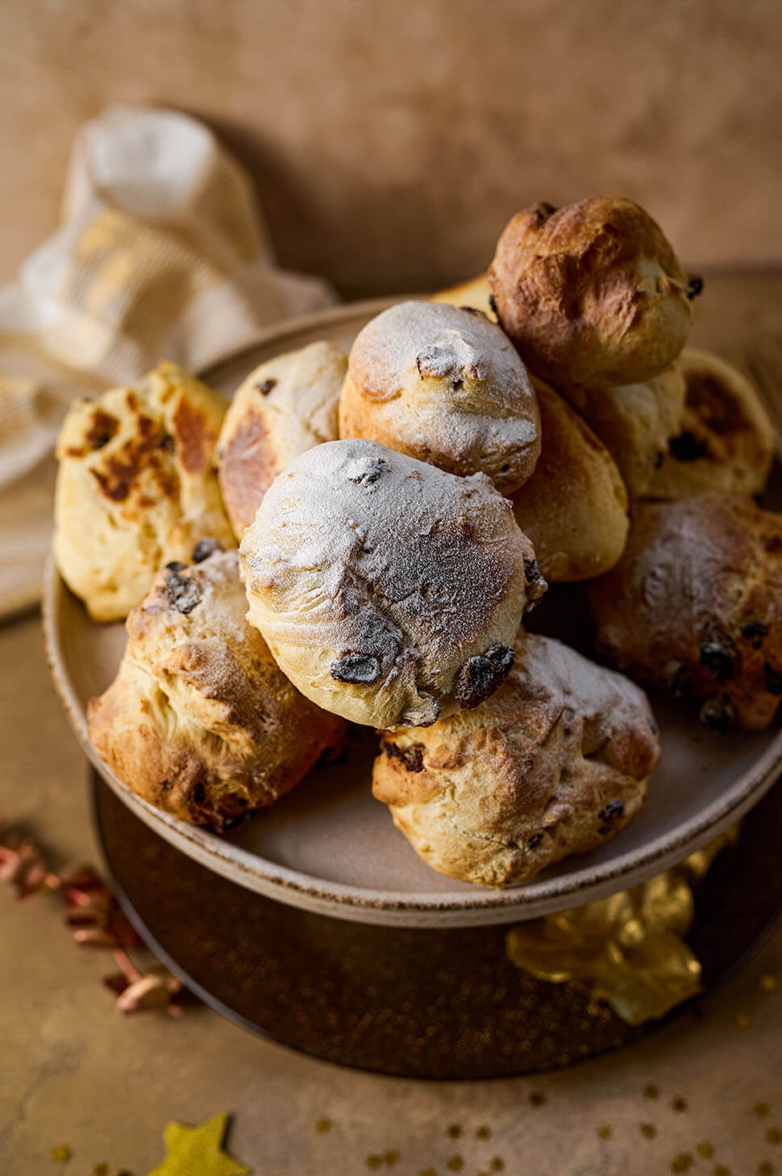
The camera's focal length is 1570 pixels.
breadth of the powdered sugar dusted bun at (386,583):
7 cm
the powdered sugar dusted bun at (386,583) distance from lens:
40 cm
